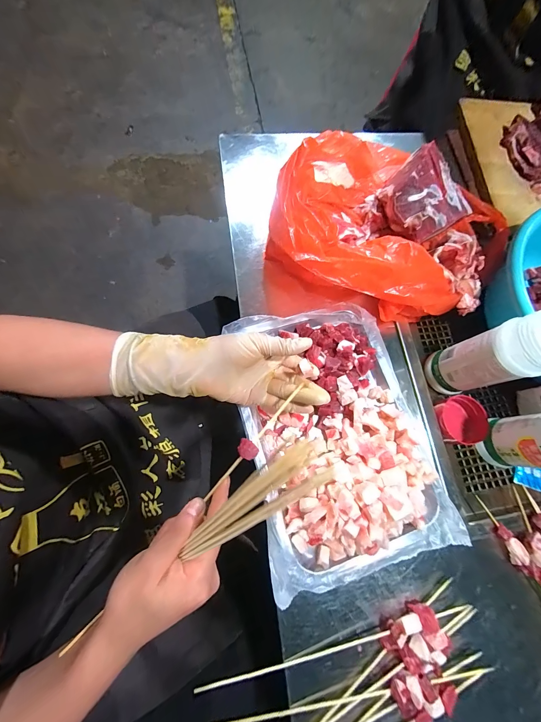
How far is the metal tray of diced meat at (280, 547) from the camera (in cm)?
33.5
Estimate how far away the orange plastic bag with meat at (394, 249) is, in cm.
38.9
